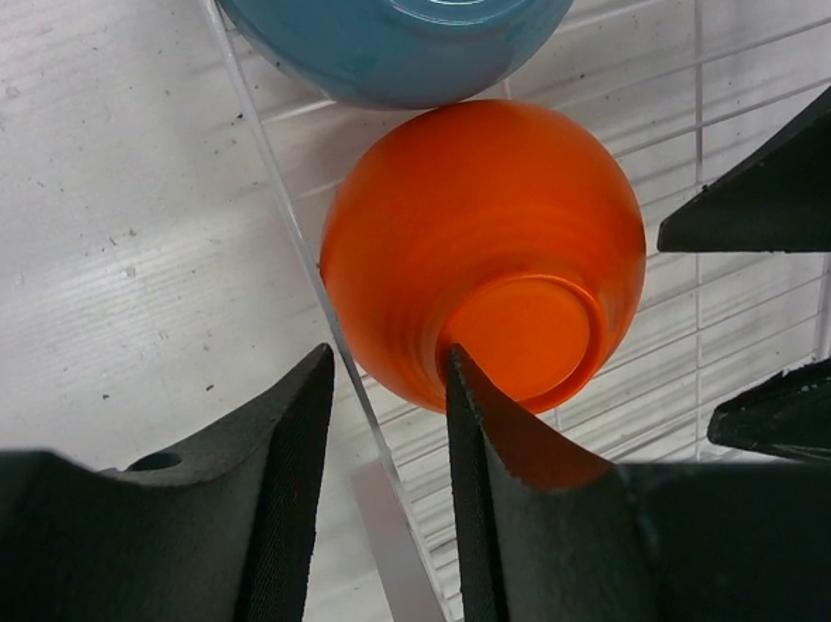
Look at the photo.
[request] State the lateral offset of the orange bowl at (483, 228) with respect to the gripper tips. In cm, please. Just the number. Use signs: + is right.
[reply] 2.7
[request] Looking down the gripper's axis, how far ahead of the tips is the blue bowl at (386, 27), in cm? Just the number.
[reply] 5.1
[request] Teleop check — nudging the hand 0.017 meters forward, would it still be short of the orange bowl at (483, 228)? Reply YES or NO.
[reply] YES
